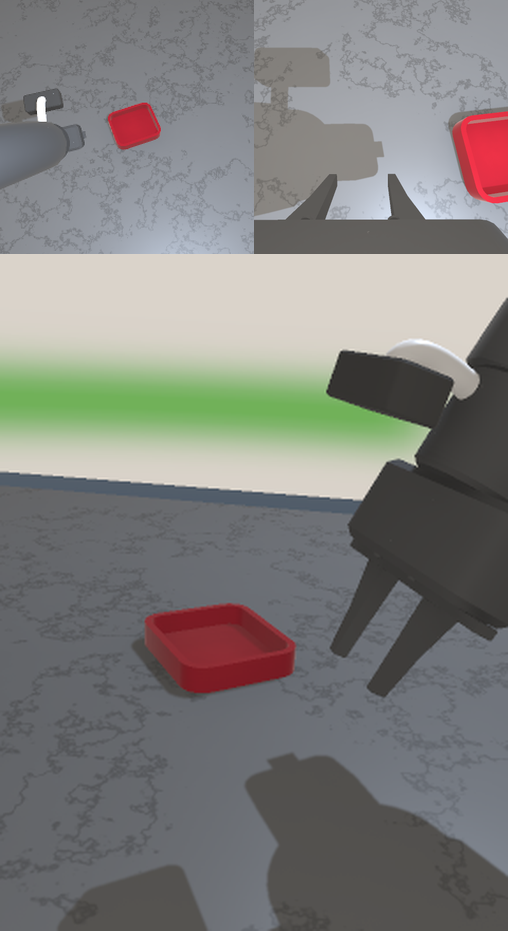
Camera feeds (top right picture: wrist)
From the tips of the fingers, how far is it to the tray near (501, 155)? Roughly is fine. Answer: Approximately 0.17 m.
